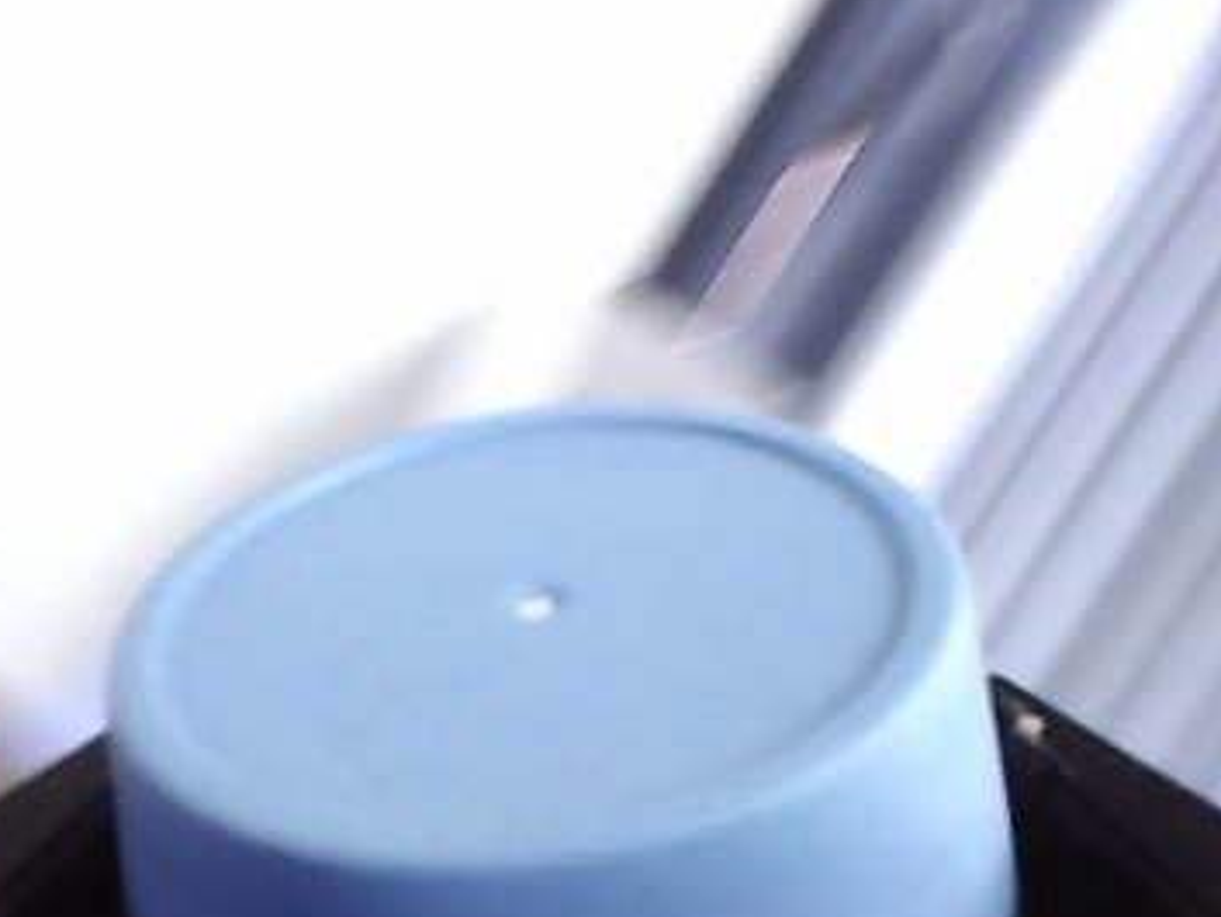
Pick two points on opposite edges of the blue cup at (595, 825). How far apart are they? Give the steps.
Real size ~ 5.5 cm
Edge pixels: (119, 825), (1008, 825)
Size in pixels = 1008 - 119 = 889 px
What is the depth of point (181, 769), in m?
0.090
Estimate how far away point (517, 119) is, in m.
1.065
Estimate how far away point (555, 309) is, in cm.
124.5
